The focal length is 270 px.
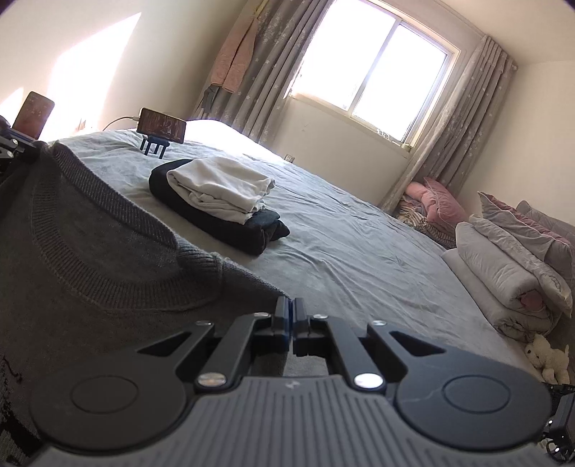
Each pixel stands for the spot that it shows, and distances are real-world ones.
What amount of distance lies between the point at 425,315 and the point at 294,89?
88.90 inches

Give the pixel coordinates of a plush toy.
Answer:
(546, 355)

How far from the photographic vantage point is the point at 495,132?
1.973 m

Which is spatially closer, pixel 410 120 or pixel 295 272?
pixel 295 272

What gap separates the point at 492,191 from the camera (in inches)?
73.14

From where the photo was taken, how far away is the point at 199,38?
1.646 meters

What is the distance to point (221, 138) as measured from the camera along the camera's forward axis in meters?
1.172

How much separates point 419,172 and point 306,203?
184.9 centimetres

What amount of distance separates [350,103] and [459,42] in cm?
146.4

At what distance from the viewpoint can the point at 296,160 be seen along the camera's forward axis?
2454 millimetres

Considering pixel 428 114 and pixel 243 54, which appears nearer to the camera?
pixel 243 54

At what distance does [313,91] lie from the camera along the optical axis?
227.8cm

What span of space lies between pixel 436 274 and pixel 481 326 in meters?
0.306

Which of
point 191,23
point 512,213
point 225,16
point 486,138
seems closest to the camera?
point 512,213

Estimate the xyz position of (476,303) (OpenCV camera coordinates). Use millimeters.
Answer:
(766, 268, 877)

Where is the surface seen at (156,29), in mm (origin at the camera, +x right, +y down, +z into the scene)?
(-849, -1329, 1148)

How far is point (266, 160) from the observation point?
1259mm

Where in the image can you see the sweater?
[90,250]

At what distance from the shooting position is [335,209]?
103.2cm
